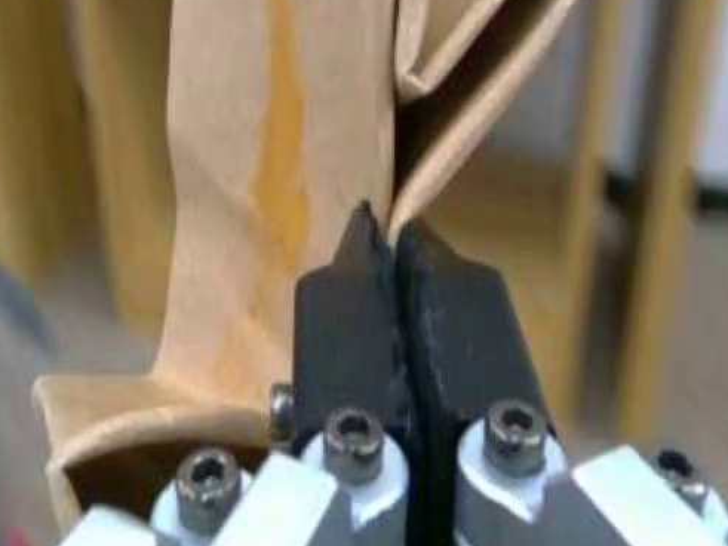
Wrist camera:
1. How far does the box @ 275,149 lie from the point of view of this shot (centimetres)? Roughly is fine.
17 cm
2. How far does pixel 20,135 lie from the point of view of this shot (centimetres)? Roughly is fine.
97 cm
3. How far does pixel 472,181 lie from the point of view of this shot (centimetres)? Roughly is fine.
102 cm
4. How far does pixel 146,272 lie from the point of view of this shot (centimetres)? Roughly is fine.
88 cm
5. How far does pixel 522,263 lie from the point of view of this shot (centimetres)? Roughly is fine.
86 cm
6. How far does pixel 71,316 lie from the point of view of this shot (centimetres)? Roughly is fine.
92 cm
